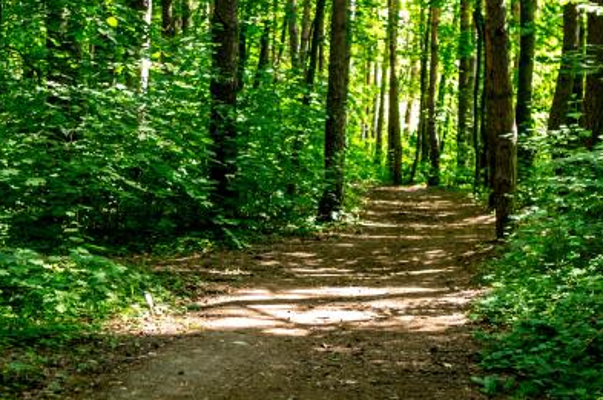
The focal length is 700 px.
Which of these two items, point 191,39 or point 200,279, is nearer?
point 200,279

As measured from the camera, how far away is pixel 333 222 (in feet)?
55.3

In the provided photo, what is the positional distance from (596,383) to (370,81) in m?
43.9

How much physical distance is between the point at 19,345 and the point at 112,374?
3.15 feet

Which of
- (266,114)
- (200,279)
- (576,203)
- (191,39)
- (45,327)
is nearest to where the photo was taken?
(45,327)

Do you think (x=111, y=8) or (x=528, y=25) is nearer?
(x=111, y=8)

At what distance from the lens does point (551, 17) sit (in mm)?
25156

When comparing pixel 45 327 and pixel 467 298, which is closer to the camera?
pixel 45 327

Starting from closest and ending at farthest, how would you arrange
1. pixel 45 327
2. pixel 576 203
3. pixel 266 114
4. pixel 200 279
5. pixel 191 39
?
pixel 45 327 → pixel 576 203 → pixel 200 279 → pixel 191 39 → pixel 266 114

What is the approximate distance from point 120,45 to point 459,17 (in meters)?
21.4

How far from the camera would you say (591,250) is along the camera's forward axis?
9.46 meters

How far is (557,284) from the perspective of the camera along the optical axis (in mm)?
8675

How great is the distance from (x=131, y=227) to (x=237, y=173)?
2961 millimetres

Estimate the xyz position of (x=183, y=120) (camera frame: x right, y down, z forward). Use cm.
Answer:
(-238, -161, 1405)

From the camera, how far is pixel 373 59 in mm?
36079

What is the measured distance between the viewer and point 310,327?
27.8ft

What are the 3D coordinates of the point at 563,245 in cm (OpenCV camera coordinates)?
(360, 63, 980)

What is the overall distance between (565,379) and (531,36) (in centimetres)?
1367

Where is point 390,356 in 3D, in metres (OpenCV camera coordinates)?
(0.91, 1.62, 7.29)

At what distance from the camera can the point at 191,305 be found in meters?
9.08

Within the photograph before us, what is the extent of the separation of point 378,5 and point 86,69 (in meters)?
17.0

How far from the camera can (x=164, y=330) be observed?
308 inches

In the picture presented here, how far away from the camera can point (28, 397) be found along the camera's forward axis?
5.29 meters
